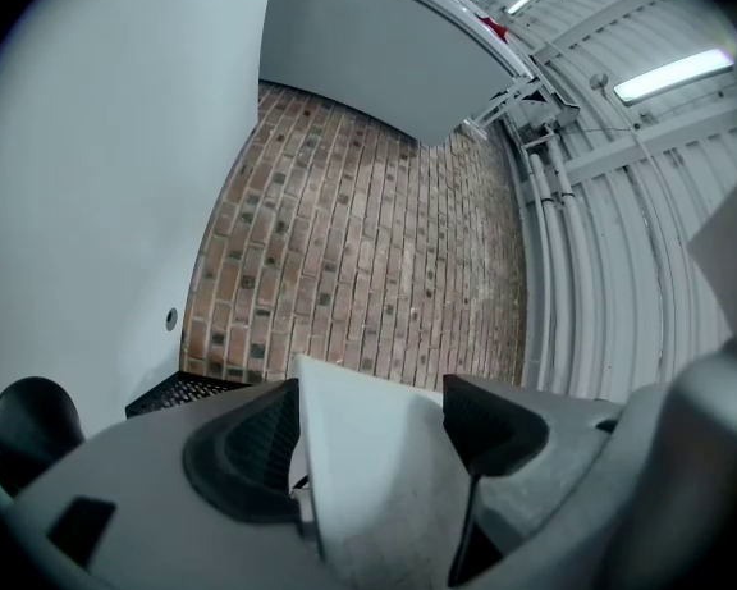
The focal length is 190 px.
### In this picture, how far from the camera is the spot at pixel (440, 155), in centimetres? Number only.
88.9

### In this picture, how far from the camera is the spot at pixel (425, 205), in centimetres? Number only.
79.7

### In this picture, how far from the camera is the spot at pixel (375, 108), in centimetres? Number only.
59.8

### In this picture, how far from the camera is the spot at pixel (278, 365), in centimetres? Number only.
52.2

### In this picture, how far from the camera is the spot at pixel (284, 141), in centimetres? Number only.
55.7

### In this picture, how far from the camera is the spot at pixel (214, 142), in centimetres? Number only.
33.3

